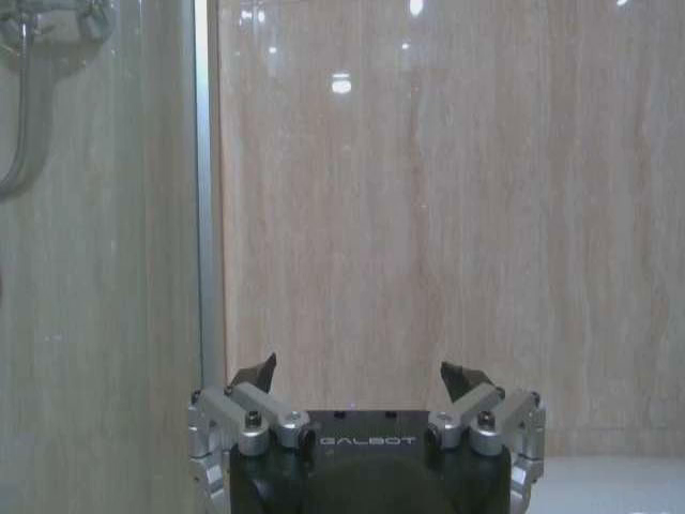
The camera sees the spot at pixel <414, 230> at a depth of 57.2 centimeters.
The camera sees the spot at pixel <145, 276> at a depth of 42.4 centimeters.
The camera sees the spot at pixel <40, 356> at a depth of 49.9 centimeters.
